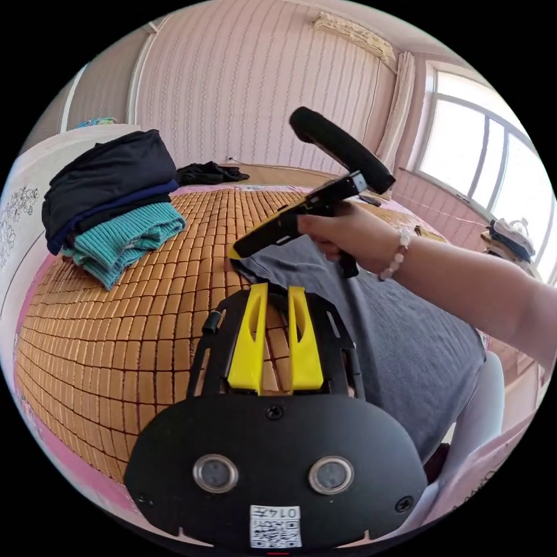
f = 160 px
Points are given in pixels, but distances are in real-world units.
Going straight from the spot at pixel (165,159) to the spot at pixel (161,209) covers 4 inches.
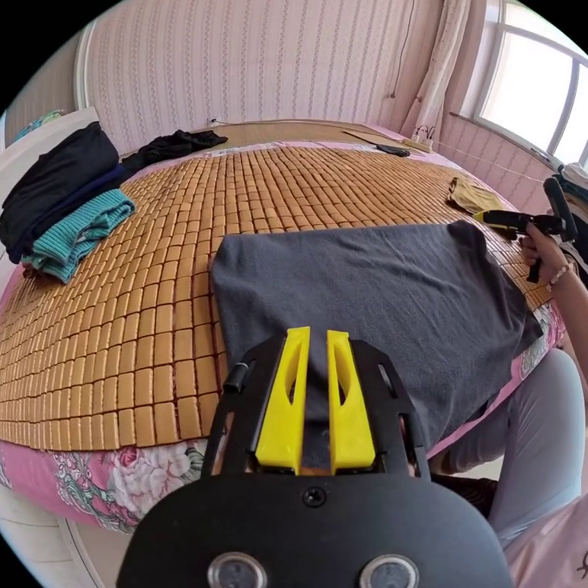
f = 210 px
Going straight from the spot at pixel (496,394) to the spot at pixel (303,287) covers 11 inches.
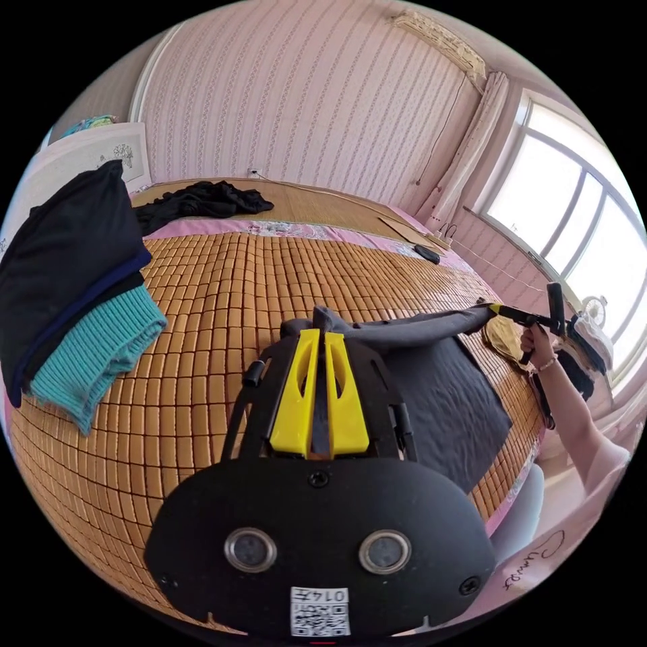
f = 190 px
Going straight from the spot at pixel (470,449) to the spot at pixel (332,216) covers 38 inches.
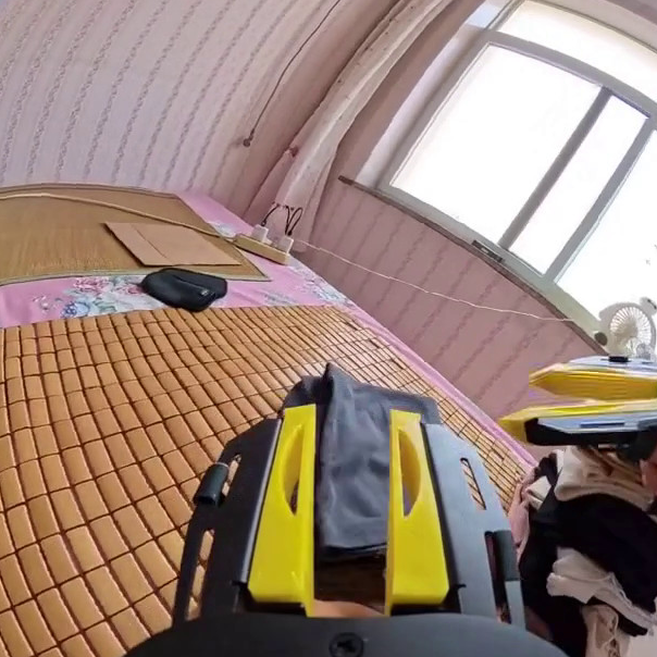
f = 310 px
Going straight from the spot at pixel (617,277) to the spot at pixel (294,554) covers 62 inches.
